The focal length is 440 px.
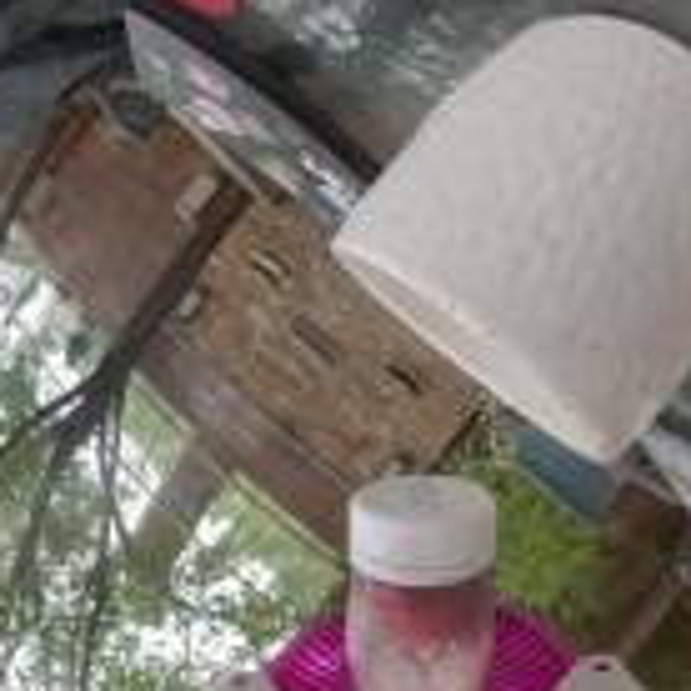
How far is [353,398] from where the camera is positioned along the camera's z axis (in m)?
3.489

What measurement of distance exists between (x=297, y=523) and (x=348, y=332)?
1.657 metres

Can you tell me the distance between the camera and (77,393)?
363.8cm

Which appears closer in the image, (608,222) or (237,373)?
(608,222)

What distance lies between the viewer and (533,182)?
71 millimetres

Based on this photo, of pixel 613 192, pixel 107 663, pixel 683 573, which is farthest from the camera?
pixel 107 663

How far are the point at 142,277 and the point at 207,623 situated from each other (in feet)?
10.963

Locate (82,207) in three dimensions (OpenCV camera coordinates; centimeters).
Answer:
(-304.1, -170.9, 409.4)

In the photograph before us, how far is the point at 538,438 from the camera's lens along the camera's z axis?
0.395 meters

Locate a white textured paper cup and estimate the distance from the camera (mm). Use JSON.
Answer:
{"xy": [568, 222], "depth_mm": 69}

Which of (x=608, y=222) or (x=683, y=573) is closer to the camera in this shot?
(x=608, y=222)

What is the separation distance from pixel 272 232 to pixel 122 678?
4840 millimetres

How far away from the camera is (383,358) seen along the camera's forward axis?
136.36 inches

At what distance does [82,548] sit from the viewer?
3486mm

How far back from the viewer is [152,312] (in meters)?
3.747

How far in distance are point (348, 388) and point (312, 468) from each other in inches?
28.75

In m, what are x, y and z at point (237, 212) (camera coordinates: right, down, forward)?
(-1.007, -1.237, 3.812)

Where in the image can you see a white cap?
[423, 528]

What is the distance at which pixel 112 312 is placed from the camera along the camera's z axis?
3874mm
